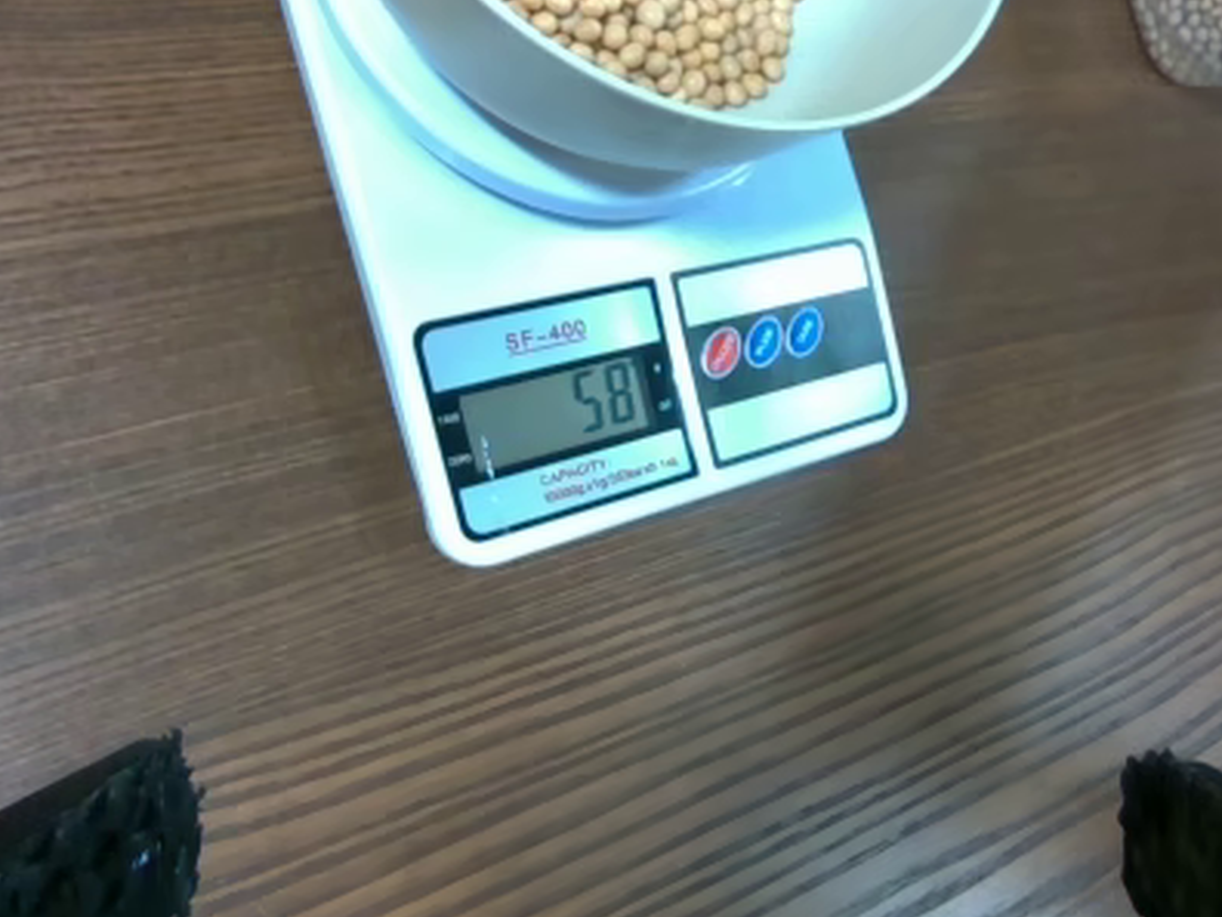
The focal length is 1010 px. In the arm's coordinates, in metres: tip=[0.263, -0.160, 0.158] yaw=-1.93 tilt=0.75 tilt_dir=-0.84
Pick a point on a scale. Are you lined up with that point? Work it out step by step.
Scale: pixel (637, 325)
Going straight down, the gripper lands at: (405, 698)
Gap right in the picture ≈ 0.052 m
Gap up in the picture ≈ 0.098 m
Picture right, in the arm's axes = (cos(yaw), sin(yaw)) = (cos(-1.93), sin(-1.93)) = (-0.352, -0.936)
Picture up, in the arm's axes = (-sin(yaw), cos(yaw)) = (0.936, -0.352)
Move = gap right * picture right + gap up * picture up = 0.052 * (-0.352, -0.936) + 0.098 * (0.936, -0.352) = (0.073, -0.083) m
New position = tip + move = (0.263, -0.160) + (0.073, -0.083) = (0.336, -0.243) m
Distance to move = sqrt(0.073^2 + (-0.083)^2) = 0.111 m
Lined up (within 0.02 m)? 0.111 >= 0.02, so no
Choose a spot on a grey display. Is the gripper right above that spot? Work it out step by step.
Grey display: pixel (575, 409)
Going straight down, the gripper lands at: (405, 698)
Gap right in the picture ≈ 0.036 m
Gap up in the picture ≈ 0.074 m
Picture right, in the arm's axes = (cos(yaw), sin(yaw)) = (cos(-1.93), sin(-1.93)) = (-0.352, -0.936)
Picture up, in the arm's axes = (-sin(yaw), cos(yaw)) = (0.936, -0.352)
Move = gap right * picture right + gap up * picture up = 0.036 * (-0.352, -0.936) + 0.074 * (0.936, -0.352) = (0.057, -0.060) m
New position = tip + move = (0.263, -0.160) + (0.057, -0.060) = (0.320, -0.220) m
Distance to move = sqrt(0.057^2 + (-0.060)^2) = 0.083 m
Lined up (within 0.02 m)? 0.083 >= 0.02, so no
